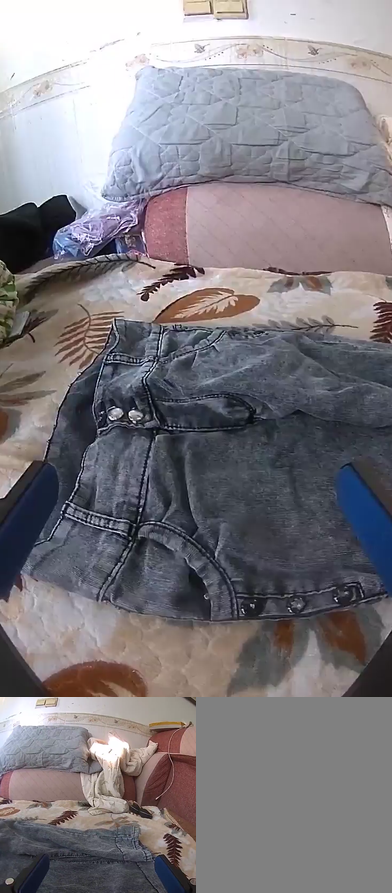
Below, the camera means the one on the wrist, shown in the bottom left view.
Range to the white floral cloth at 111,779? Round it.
0.60 meters.

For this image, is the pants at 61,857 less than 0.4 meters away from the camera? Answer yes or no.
Yes.

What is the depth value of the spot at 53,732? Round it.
0.68 meters.

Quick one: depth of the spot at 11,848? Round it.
0.23 meters.

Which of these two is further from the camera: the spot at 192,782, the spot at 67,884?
The spot at 192,782.

